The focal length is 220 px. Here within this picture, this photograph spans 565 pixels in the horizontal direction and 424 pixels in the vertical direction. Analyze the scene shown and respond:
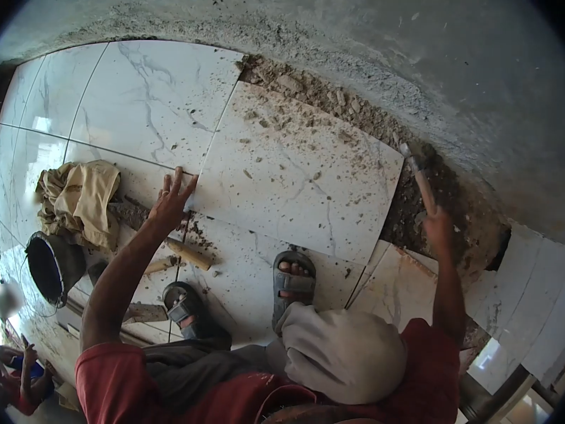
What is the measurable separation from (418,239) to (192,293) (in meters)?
0.742

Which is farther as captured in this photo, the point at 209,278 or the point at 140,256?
the point at 209,278

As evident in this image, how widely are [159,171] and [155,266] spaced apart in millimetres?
245

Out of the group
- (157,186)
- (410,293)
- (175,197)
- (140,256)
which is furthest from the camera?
(410,293)

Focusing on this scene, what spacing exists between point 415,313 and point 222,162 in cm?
83.3

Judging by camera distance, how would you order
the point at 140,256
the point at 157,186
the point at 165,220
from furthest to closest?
the point at 157,186, the point at 165,220, the point at 140,256

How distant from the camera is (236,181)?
496 millimetres

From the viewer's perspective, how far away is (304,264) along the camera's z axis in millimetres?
533

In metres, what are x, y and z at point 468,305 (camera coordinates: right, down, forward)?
(0.962, 0.463, 0.724)

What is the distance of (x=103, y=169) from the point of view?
0.408 metres

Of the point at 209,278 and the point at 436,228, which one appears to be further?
the point at 209,278

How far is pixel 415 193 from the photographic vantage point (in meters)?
0.603

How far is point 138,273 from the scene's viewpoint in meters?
0.304

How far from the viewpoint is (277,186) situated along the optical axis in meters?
0.511

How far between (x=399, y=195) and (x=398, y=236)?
0.123m

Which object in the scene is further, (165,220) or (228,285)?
(228,285)

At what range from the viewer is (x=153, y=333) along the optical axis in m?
0.538

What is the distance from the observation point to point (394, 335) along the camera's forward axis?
0.641 ft

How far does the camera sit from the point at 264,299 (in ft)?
1.875

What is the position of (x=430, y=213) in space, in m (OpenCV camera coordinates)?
(0.377, 0.001, 0.458)

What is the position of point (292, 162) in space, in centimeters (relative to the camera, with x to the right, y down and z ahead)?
(2.4, -11.7, 50.8)

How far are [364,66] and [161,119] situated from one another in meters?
0.483

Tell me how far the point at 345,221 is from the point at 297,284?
0.202 m
